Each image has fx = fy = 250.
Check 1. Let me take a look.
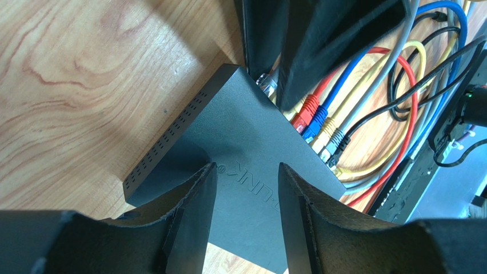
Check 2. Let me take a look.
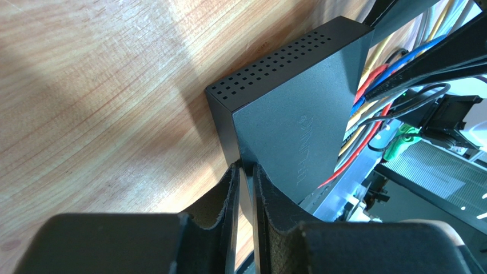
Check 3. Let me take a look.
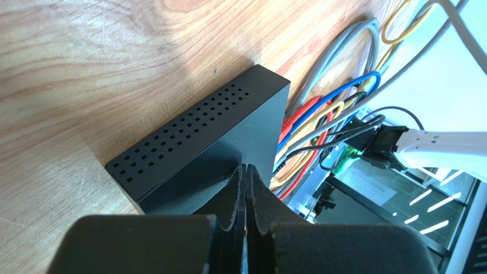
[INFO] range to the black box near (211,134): 11.3cm.
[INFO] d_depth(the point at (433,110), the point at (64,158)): 57.1cm.
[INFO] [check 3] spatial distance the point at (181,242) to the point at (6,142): 7.3cm.
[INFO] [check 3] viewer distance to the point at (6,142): 7.0cm.
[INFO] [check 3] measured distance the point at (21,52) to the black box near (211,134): 6.9cm.
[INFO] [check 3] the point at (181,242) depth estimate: 3.1cm.
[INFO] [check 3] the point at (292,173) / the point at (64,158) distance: 34.7cm.
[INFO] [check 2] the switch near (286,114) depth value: 13.7cm.
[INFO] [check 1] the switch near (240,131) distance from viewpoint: 15.3cm.
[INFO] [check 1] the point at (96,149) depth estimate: 14.0cm.
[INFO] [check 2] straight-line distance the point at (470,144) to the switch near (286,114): 43.1cm.
